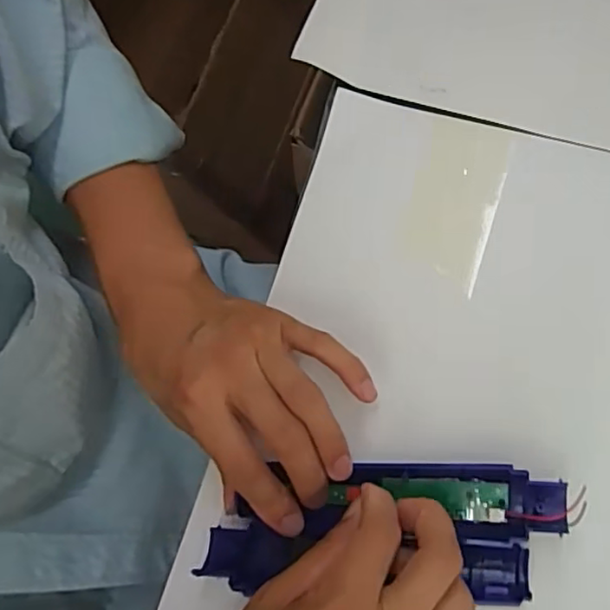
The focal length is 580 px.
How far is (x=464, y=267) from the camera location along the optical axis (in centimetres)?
36.0

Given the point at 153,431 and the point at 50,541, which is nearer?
the point at 50,541

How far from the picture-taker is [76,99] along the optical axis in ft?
1.277

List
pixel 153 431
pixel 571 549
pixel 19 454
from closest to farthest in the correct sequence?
pixel 571 549 < pixel 19 454 < pixel 153 431

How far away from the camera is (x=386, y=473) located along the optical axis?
318mm

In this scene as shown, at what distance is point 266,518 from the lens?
1.042 ft

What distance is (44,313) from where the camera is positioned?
32.1 cm

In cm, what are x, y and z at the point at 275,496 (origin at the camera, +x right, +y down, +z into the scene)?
(-1.0, 9.7, 31.5)

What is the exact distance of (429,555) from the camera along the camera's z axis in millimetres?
263

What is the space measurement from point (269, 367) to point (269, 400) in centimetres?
1.7

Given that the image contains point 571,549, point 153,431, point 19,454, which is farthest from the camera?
point 153,431

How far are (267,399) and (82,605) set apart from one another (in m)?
0.188

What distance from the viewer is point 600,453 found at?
32.2 centimetres

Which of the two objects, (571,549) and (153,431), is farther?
(153,431)

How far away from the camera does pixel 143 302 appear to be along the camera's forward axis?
35.4 cm

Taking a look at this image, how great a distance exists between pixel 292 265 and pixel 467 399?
0.138 meters

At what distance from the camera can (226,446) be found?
30.6 cm

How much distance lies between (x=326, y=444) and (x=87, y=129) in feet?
0.793

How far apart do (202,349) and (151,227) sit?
0.093m

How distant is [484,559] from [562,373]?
0.394 feet

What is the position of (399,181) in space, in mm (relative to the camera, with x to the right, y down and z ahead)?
(65, -81, 374)

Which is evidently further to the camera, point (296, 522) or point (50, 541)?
point (50, 541)

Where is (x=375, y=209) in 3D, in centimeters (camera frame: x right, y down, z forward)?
(4.9, -6.3, 37.6)
